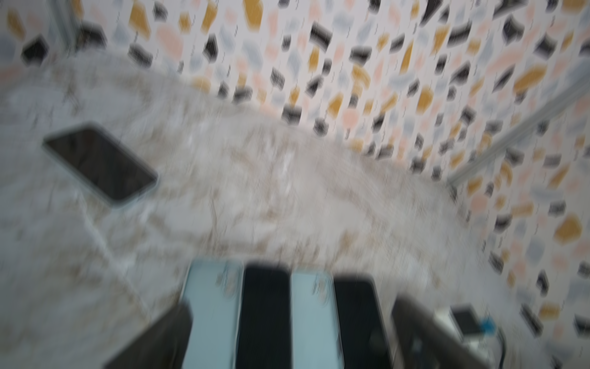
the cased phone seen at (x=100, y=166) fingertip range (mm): 368
